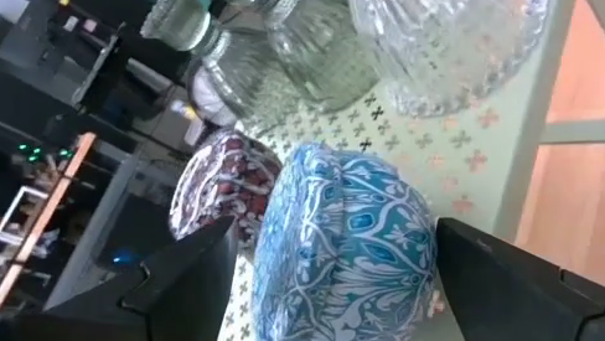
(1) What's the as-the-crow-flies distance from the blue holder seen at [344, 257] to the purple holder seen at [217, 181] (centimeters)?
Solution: I'd say 11.2 cm.
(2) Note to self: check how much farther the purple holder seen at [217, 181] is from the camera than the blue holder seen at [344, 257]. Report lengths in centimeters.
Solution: The gap is 10.0 cm.
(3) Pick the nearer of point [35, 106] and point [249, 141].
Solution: Pretty sure it's point [249, 141].
